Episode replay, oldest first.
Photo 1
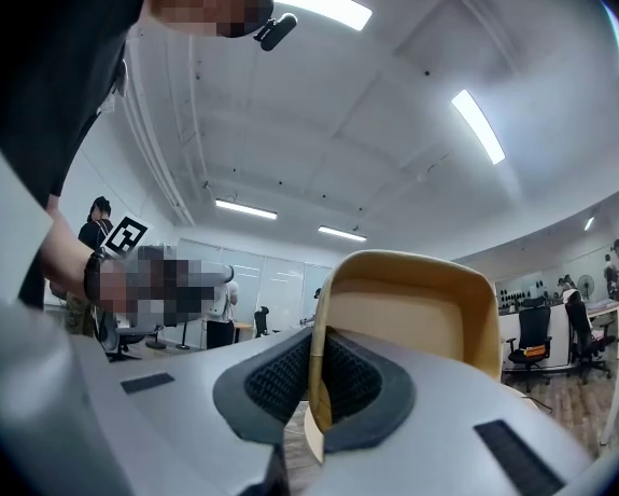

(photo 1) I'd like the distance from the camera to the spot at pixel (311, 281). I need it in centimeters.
444
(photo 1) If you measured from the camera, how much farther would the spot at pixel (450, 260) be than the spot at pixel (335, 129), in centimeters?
37
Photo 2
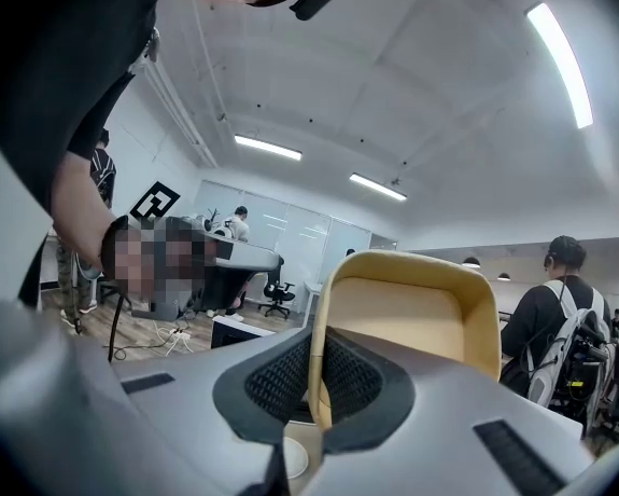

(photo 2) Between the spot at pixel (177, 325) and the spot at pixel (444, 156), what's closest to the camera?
spot at pixel (177, 325)
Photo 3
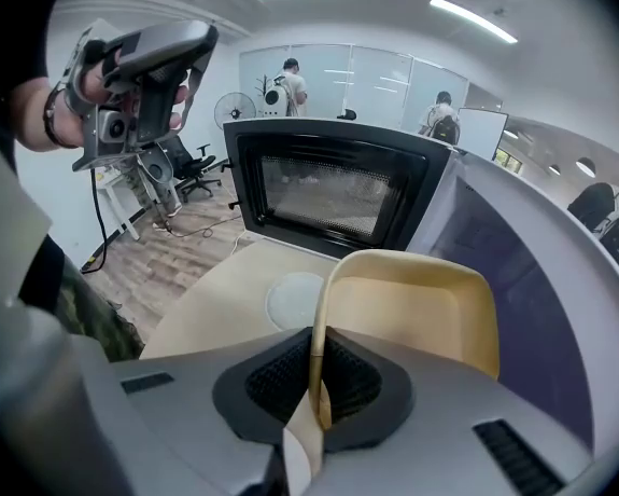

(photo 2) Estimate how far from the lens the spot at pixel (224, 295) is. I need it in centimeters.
21
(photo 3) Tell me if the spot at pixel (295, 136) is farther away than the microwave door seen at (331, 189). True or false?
False
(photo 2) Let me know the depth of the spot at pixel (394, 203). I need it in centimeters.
422
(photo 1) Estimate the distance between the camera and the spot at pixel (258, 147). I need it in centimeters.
279
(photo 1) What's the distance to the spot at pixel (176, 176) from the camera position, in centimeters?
312
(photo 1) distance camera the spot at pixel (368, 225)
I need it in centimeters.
463
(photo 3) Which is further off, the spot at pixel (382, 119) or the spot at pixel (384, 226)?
spot at pixel (382, 119)
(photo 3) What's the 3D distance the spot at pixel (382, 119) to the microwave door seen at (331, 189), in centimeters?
353
